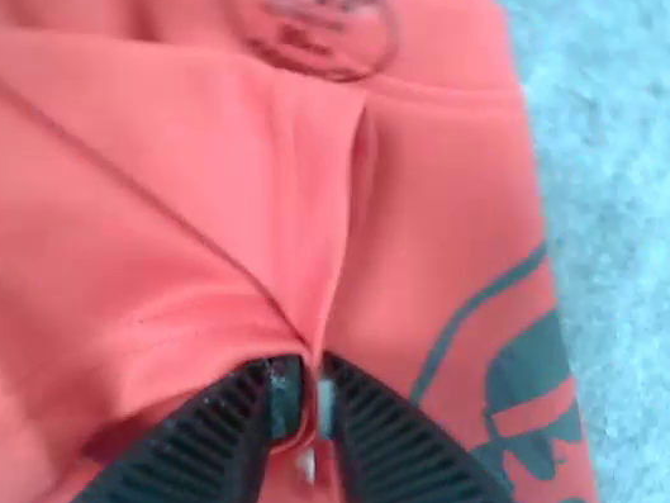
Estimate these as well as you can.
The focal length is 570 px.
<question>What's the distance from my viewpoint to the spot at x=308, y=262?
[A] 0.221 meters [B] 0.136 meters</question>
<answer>B</answer>
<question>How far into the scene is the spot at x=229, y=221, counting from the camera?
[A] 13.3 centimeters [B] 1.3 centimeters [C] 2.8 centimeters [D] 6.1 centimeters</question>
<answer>A</answer>
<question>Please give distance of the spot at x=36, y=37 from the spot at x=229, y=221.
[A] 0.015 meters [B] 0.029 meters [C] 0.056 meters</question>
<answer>C</answer>
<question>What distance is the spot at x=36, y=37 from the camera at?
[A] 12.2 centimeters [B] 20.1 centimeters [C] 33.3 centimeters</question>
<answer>A</answer>
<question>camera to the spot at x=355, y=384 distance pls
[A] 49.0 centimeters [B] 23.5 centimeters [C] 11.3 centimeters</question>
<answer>C</answer>
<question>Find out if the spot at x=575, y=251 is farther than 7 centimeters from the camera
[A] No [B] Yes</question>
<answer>B</answer>
